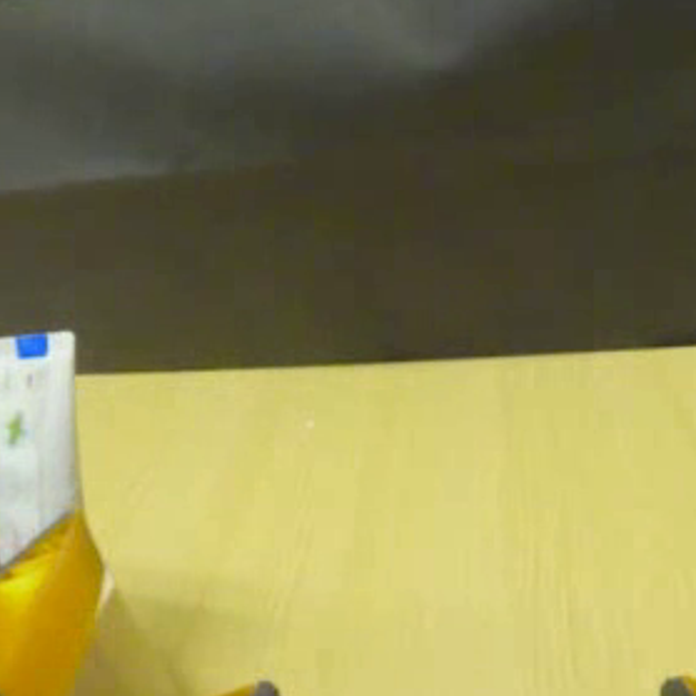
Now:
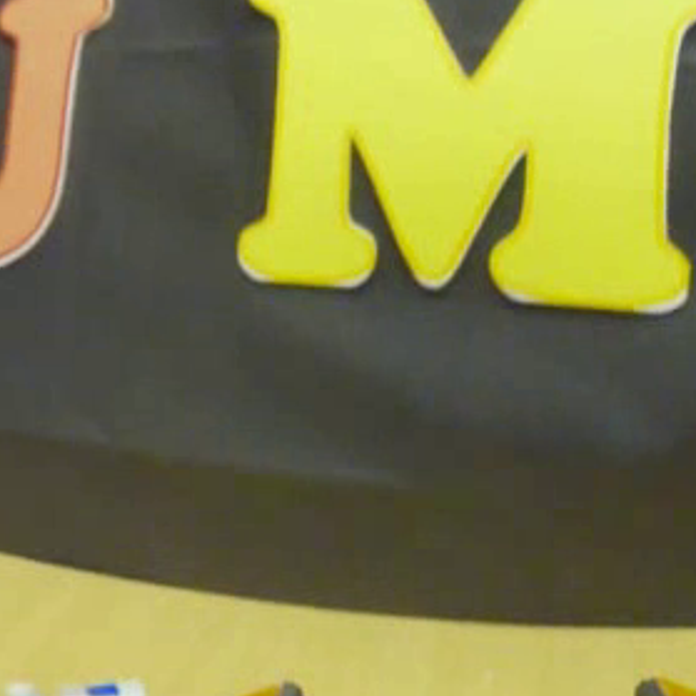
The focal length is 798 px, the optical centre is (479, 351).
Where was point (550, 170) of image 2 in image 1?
out of view
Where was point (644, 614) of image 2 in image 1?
[515, 336]
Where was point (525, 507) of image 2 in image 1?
[320, 192]
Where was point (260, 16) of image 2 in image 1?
out of view
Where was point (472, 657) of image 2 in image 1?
[293, 398]
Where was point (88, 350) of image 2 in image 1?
out of view
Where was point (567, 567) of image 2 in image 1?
[397, 271]
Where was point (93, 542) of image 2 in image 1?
out of view
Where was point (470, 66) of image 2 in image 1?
out of view
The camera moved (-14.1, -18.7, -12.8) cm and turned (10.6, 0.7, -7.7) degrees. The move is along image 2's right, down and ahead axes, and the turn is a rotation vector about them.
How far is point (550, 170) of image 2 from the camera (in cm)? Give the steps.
Same point in image 1: out of view, so can't triangulate
Depth ≈ 58.3 cm
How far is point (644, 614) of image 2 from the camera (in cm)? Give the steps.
Same point in image 1: (515, 336)
Lens distortion: too large to triangulate
Depth ≈ 70.8 cm
